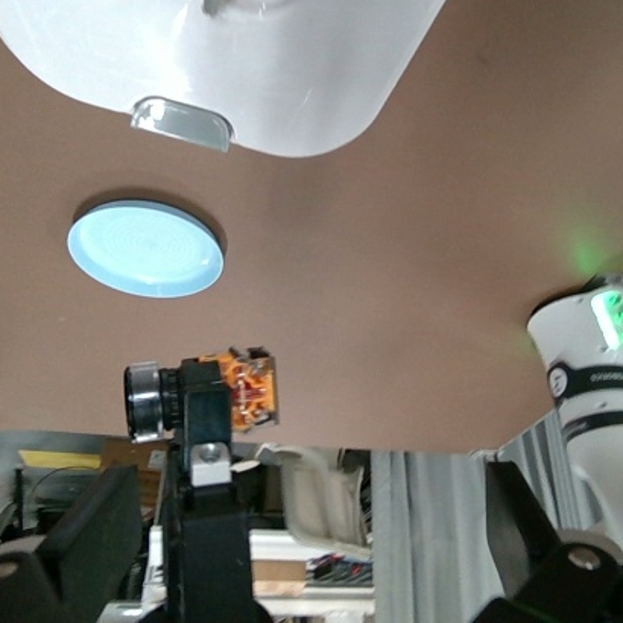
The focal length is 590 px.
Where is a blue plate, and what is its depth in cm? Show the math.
Location: (140, 246)
Opposite edges: (69, 249), (221, 249)
Span in the image = 221 - 69 = 152 px
Real span ≈ 18.4 cm
Depth = focal length * real span / span in the image = 590 * 18.4 / 152 = 71.4 cm
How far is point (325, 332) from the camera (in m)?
0.920
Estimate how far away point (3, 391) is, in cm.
107.3
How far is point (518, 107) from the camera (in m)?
0.574
